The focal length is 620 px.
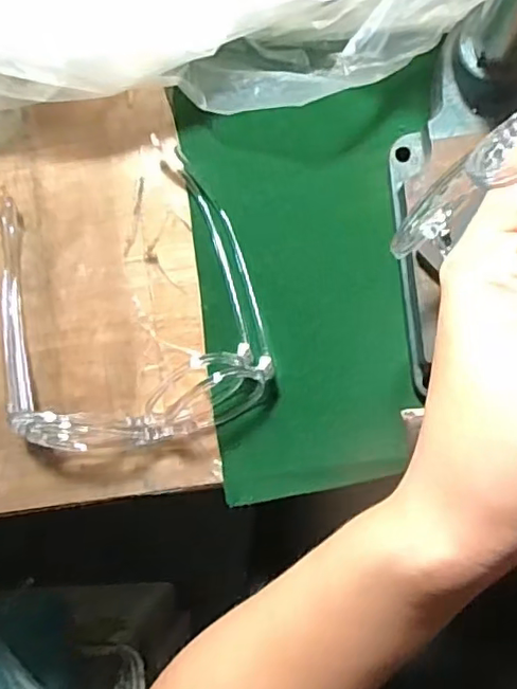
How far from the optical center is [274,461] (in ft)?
1.131

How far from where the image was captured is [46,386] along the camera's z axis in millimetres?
372

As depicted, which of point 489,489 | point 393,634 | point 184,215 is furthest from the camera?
point 184,215

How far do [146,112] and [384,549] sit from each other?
0.968ft

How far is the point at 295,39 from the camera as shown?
346 mm

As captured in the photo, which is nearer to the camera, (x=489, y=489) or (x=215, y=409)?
(x=489, y=489)

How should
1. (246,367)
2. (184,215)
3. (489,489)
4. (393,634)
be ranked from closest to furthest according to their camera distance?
(489,489) < (393,634) < (246,367) < (184,215)

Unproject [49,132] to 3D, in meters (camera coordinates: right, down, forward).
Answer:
(-0.122, -0.124, 0.379)

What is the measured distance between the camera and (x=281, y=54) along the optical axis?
0.351 metres

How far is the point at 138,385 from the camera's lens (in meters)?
0.365

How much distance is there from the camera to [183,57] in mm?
330

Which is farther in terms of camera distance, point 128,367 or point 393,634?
point 128,367

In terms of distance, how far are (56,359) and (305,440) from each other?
0.153m

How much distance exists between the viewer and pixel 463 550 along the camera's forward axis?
15.5cm

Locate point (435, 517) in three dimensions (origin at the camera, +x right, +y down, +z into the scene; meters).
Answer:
(0.047, 0.046, 0.158)

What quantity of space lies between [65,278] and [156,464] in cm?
12.0

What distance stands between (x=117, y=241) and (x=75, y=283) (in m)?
0.034

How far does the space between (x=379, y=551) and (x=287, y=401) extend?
0.181 metres

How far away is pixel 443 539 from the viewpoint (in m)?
0.157

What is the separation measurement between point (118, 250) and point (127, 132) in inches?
2.73

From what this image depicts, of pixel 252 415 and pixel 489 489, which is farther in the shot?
pixel 252 415

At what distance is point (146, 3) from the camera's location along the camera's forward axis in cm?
33.1

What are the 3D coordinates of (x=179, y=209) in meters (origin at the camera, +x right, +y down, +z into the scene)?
(-0.045, -0.078, 0.363)
